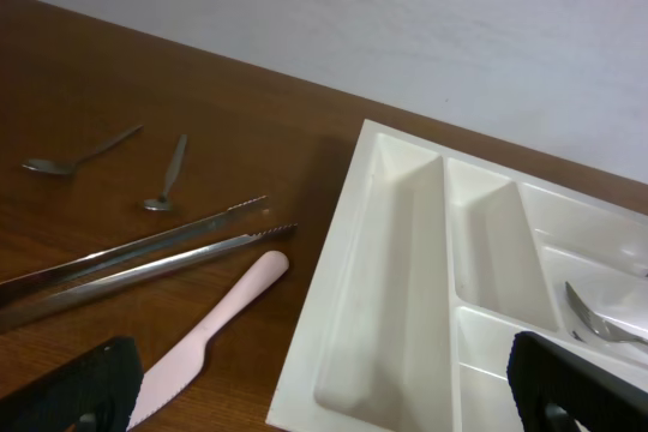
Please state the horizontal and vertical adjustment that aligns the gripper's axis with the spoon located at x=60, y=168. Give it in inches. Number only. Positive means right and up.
(-8.9, -1.4)
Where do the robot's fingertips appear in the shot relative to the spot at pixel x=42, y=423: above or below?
Above.
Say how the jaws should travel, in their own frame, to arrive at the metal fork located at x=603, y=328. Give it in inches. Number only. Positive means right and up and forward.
(9.6, -6.5, 7.6)
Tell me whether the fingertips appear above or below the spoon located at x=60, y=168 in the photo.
Below.
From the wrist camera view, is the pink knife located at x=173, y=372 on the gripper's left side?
Yes.
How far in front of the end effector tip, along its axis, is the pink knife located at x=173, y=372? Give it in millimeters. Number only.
90
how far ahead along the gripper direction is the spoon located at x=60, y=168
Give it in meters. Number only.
0.238
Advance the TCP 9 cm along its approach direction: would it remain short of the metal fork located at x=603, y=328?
Yes.
